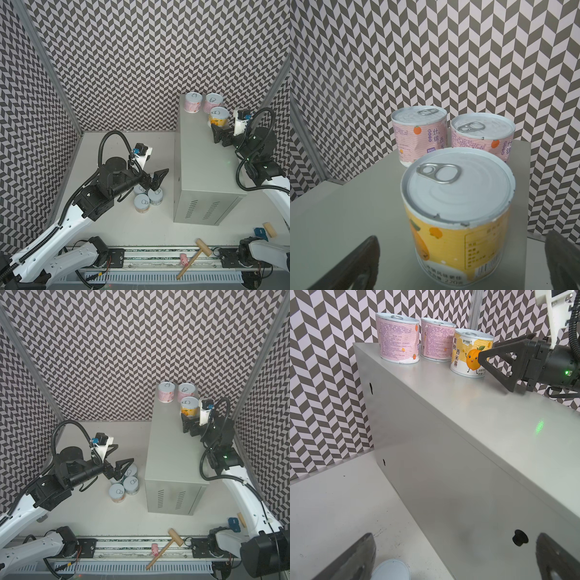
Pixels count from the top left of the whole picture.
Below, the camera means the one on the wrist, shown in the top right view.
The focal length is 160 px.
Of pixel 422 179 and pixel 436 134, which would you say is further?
pixel 436 134

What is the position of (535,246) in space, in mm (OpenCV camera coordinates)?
(306, 292, 445)

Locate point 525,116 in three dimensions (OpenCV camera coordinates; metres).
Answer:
(0.223, -0.067, 0.374)

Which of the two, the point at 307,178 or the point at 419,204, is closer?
the point at 419,204

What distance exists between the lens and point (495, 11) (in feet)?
1.079

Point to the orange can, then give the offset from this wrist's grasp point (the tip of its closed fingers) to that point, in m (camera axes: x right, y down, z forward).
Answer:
(459, 200), offset (0.002, -0.025, -0.003)

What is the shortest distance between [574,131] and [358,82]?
62.5cm

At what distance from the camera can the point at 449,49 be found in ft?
1.308

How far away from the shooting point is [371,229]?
0.148 m

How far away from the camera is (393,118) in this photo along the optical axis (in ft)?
0.720

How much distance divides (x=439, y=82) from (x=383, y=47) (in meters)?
0.176

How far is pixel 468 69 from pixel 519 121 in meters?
0.172

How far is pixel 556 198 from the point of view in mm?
414

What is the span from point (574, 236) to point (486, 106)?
46.0 centimetres

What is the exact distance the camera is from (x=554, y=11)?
0.931ft

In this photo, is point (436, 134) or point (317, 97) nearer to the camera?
point (436, 134)

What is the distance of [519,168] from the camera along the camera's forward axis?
205 mm

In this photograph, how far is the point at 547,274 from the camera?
1.250ft
